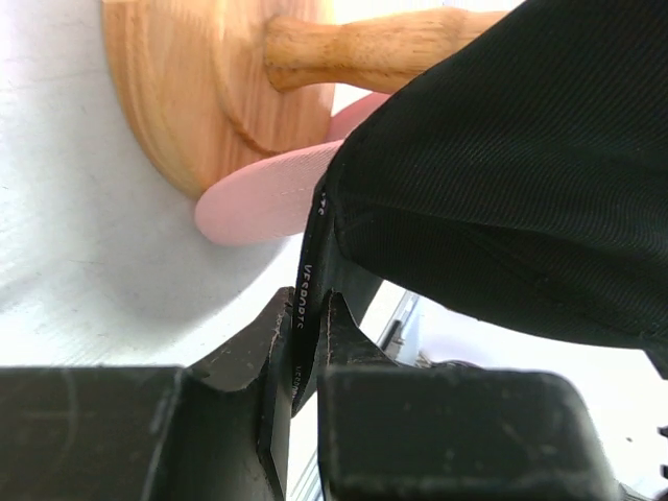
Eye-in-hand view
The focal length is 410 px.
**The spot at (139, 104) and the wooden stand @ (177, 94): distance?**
14 millimetres

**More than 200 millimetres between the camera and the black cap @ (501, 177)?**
no

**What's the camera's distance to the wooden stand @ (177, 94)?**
150 millimetres

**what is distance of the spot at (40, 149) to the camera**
133 millimetres

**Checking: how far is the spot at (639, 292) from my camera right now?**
132 millimetres

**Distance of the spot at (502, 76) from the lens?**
96 millimetres

